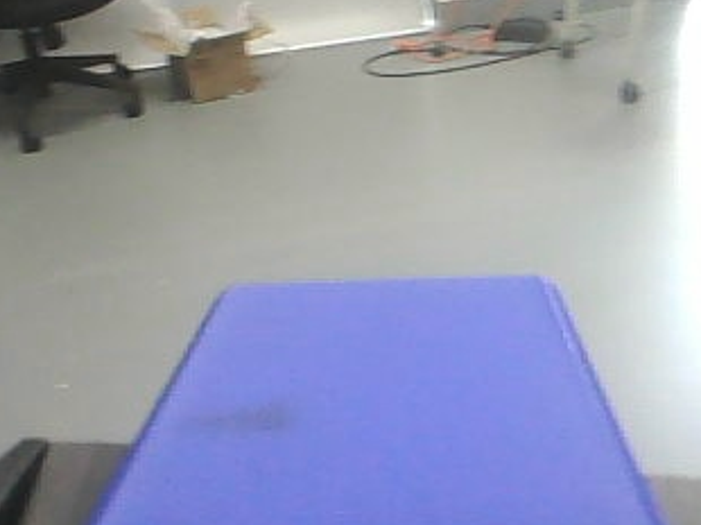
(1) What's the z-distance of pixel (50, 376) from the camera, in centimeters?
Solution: 209 centimeters
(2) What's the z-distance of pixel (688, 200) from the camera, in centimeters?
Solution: 247 centimeters
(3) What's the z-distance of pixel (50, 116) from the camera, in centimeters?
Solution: 342 centimeters
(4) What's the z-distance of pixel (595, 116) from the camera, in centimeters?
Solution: 295 centimeters
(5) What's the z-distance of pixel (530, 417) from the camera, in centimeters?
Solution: 9 centimeters
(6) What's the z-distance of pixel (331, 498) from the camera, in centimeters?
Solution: 8 centimeters
